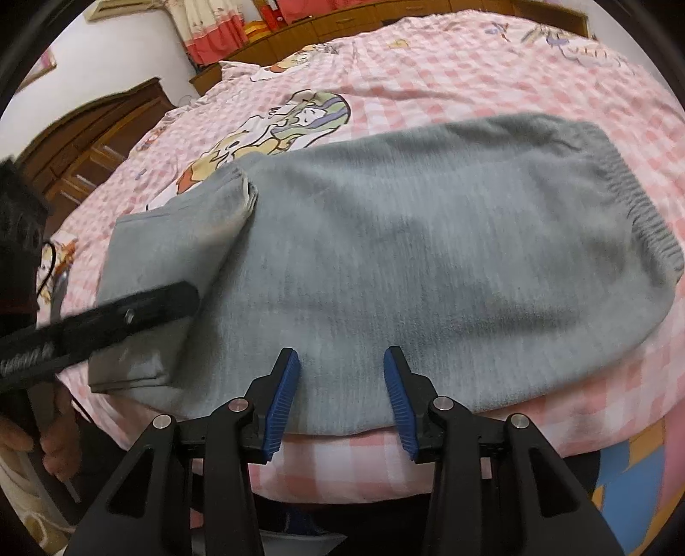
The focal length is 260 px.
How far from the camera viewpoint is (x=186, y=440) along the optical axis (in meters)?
0.060

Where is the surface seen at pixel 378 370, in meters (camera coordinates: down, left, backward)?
(0.036, -0.015, -0.111)

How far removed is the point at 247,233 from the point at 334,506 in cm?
17.3

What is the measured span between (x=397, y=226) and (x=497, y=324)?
68 millimetres

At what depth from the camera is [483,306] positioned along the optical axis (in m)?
0.100

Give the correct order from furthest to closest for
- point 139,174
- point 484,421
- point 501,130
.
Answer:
point 139,174, point 501,130, point 484,421

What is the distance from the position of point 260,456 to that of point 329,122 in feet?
0.986

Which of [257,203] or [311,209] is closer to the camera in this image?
[311,209]

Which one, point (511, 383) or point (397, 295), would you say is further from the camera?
point (397, 295)

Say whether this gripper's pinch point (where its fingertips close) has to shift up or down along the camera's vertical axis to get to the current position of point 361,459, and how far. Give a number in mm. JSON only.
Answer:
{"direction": "down", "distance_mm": 40}

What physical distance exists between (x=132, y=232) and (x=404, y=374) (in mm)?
243

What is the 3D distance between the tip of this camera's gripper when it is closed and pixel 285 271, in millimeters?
58

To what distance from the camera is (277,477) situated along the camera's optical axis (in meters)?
0.109

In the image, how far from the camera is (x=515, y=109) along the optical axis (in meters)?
0.155

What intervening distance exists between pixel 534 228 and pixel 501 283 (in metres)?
0.035

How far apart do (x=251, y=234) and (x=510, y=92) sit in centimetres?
29.4

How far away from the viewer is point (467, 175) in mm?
128

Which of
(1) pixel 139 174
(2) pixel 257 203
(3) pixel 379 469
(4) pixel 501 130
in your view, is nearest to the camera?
(3) pixel 379 469

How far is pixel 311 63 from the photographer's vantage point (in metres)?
0.453

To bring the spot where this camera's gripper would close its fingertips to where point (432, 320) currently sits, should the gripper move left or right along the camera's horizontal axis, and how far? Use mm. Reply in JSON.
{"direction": "right", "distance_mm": 37}

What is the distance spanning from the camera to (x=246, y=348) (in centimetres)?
13.3

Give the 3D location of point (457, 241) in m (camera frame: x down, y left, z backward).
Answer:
(-0.021, -0.053, -0.113)

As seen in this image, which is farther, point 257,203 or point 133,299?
point 257,203

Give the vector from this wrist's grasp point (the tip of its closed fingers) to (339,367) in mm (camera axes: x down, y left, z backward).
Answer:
(0, 3, 13)

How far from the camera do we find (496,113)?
15.6 centimetres

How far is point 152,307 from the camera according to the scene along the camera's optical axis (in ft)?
0.335

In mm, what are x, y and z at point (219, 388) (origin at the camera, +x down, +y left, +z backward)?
(57, 69, -128)
